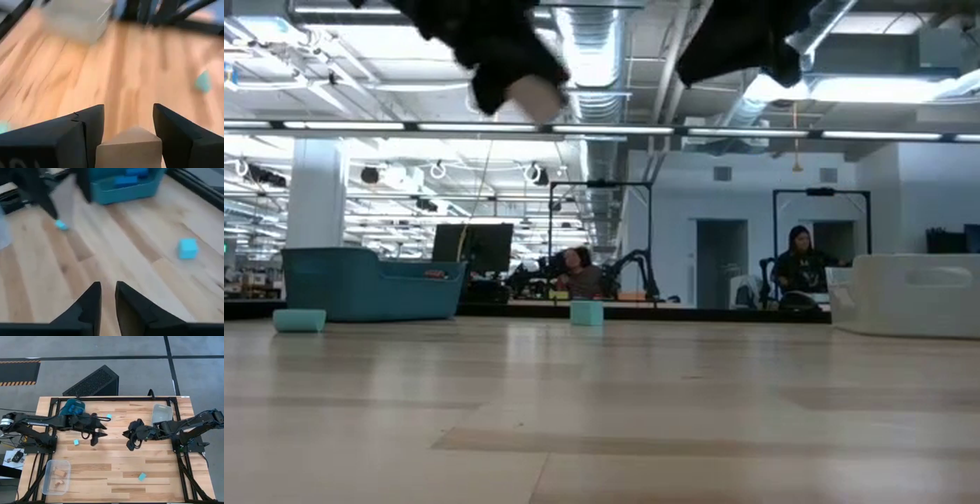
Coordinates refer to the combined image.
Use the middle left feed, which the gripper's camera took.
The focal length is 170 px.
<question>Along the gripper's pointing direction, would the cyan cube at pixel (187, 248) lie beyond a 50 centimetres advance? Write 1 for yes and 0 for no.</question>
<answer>0</answer>
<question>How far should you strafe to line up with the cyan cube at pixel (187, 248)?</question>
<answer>6.9 inches right</answer>
